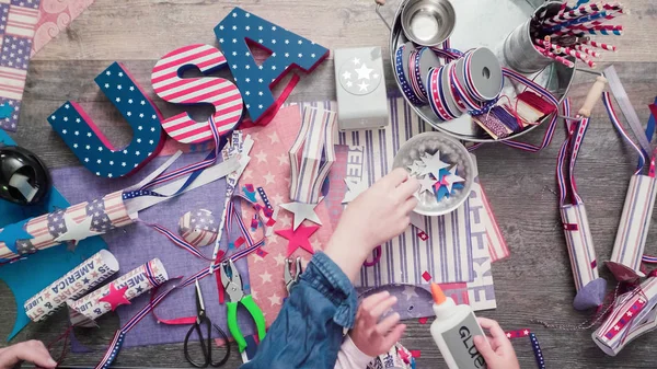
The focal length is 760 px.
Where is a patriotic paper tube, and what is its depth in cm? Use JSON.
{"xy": [583, 257], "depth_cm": 106.0}
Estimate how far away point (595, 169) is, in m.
1.091
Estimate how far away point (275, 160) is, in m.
1.093
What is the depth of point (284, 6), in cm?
110.3
